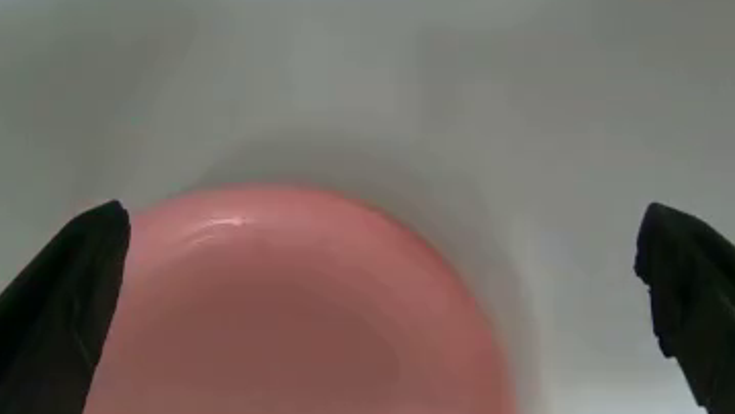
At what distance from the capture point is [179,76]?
0.345 m

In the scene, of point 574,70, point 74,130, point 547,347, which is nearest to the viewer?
point 547,347

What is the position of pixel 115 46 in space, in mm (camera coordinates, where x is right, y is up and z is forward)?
(-146, 93, 384)

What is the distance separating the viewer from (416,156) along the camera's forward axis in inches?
9.89

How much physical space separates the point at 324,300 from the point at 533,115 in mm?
100

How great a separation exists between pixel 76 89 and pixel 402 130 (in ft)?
0.689

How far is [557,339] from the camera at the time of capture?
0.606 feet

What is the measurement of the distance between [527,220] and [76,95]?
27.1 centimetres

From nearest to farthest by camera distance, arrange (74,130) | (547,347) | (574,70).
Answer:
1. (547,347)
2. (574,70)
3. (74,130)

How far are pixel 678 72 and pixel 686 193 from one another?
5.3 centimetres

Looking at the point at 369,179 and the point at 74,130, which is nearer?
the point at 369,179

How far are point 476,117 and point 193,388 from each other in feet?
0.462

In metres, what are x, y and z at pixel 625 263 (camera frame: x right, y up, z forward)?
(0.073, -0.016, 0.192)

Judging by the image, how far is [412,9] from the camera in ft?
1.013

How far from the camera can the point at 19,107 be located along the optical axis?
37.9cm

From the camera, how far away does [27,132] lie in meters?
0.363

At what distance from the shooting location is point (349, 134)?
10.82 inches

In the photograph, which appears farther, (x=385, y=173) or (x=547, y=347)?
(x=385, y=173)

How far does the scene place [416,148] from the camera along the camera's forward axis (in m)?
0.254

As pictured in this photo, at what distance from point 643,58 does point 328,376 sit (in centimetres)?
15.5

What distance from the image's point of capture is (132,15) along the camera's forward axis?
39.3 cm

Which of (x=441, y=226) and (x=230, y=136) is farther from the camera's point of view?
(x=230, y=136)

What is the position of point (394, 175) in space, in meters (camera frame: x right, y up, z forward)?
(0.009, 0.011, 0.250)
